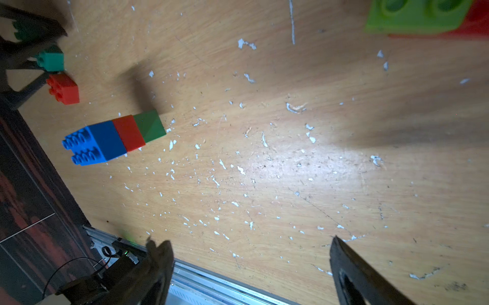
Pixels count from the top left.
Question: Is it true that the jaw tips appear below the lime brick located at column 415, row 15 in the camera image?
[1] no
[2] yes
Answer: 2

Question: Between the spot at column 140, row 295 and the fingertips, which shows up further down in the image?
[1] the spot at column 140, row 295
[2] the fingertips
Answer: 1

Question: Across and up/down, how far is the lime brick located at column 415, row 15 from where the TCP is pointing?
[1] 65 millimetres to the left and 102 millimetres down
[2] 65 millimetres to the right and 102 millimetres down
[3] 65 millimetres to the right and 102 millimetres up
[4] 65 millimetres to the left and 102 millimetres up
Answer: 3

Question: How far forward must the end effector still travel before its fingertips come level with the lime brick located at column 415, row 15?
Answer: 19 millimetres

